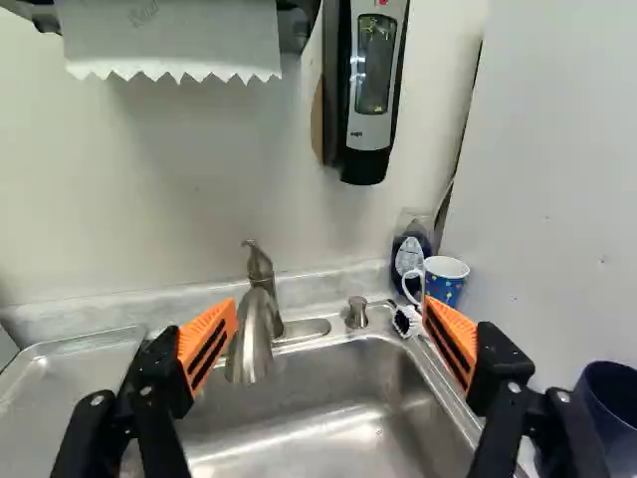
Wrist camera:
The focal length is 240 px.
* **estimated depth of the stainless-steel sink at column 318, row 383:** 20.3 inches
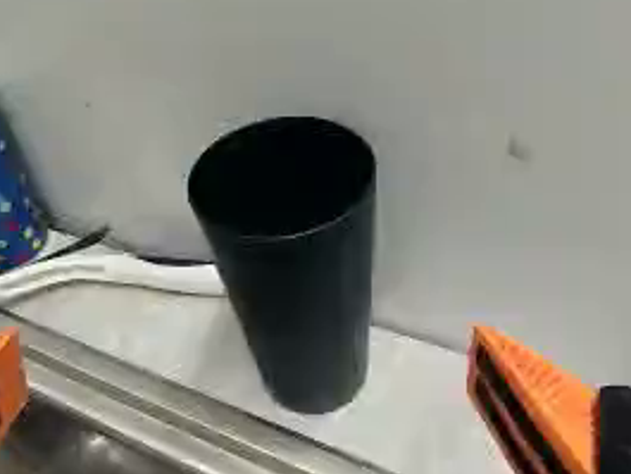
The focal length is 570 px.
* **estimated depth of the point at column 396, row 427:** 13.8 inches
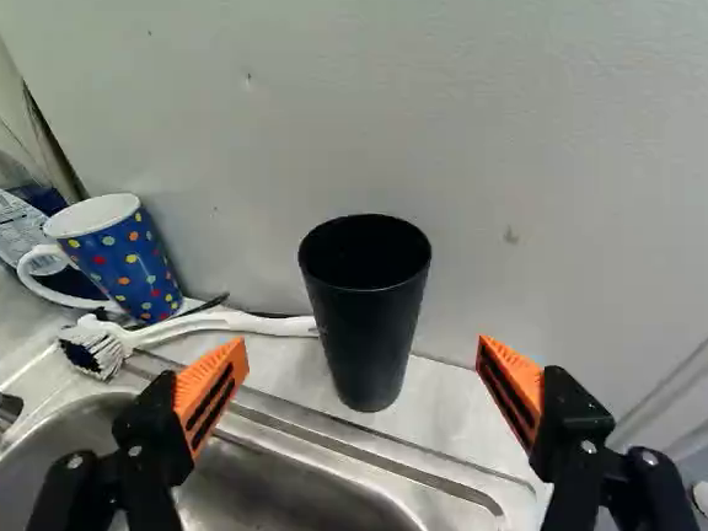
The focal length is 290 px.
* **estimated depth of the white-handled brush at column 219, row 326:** 13.7 inches
